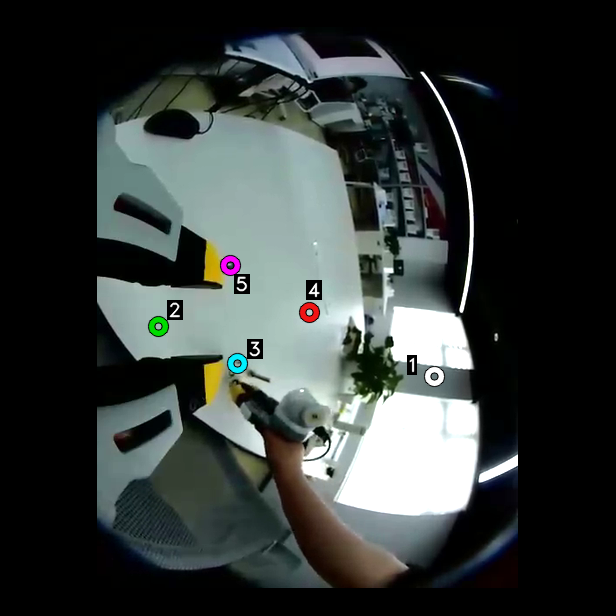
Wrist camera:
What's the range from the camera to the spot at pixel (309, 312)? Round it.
62 centimetres

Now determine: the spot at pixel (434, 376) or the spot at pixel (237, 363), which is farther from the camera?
the spot at pixel (434, 376)

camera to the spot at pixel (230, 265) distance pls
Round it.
25 centimetres

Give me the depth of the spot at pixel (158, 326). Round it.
21 centimetres

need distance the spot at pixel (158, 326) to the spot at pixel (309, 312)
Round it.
47 centimetres

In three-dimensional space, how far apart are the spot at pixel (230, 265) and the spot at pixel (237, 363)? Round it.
21 centimetres

